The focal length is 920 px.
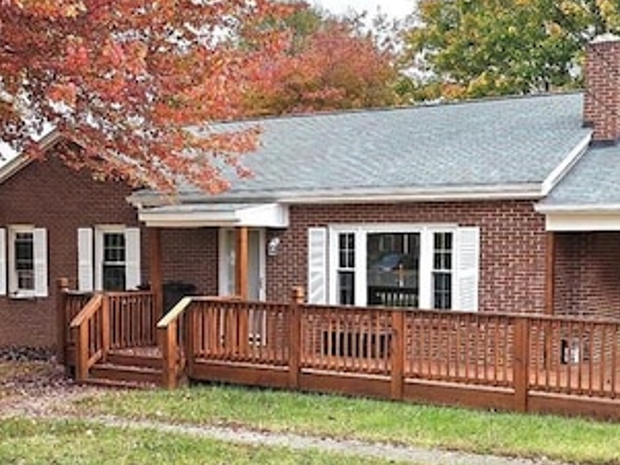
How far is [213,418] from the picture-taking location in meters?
10.1

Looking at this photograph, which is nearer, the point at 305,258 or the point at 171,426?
the point at 171,426

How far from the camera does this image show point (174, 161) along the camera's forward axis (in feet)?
41.9

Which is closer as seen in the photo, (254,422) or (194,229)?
(254,422)

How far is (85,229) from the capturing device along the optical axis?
58.2ft

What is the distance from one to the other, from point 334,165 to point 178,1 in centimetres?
448

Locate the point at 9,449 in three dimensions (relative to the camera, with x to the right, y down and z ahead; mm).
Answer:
(-2766, 2002, 8339)

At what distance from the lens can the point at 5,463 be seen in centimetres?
777

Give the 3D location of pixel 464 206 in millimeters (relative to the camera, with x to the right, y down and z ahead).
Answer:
(2237, -360, 13281)

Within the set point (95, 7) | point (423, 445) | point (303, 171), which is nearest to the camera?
point (423, 445)

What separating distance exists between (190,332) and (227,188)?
2.71 metres

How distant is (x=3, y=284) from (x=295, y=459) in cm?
1266

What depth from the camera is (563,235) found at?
43.4ft

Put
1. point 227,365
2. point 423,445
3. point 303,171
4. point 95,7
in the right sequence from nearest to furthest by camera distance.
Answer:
1. point 423,445
2. point 95,7
3. point 227,365
4. point 303,171

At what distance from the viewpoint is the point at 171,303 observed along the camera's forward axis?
1584cm

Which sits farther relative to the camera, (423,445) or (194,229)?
(194,229)

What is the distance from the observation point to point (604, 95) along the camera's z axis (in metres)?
14.5

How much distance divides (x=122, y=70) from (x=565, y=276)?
6889 millimetres

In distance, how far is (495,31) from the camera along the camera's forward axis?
2721 cm

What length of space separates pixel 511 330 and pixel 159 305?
6.16 metres

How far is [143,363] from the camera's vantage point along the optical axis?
13.2 m

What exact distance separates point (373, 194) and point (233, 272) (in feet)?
11.1

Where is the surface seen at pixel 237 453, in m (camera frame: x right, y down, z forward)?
(-0.66, 2.02, 8.22)
